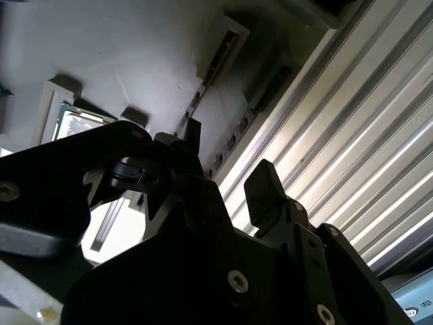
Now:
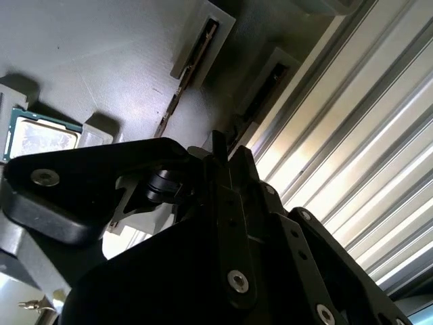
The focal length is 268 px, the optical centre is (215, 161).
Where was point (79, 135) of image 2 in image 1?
hidden
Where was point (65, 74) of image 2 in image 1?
[105, 75]
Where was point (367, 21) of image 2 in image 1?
[356, 31]
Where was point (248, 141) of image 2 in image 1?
[257, 131]
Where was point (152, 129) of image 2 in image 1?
[175, 121]
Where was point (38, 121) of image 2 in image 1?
[81, 114]
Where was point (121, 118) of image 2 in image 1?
[149, 112]
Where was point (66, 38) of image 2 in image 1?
[108, 46]
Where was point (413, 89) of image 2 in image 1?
[396, 87]
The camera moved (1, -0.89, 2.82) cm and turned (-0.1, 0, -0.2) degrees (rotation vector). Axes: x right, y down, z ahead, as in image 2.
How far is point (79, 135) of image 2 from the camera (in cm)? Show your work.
In image 1: hidden, so can't triangulate
Depth ≈ 15.8 cm
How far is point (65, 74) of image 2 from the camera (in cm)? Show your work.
In image 1: (105, 75)
Lens distortion: small
Without the rotation = (105, 75) rotated by (0.1, 0, 0.2) degrees = (105, 74)
Parallax in x = 105 - 65 = 40 px
Pixels from centre = 105 - 215 = -110 px
Depth = (focal length × move right - pixels from centre × move ahead) / parallax = (268 × 1 - (-110) × 2.82) / 40 = (268 - (-310.2)) / 40 = 578.2 / 40 = 14.5 cm
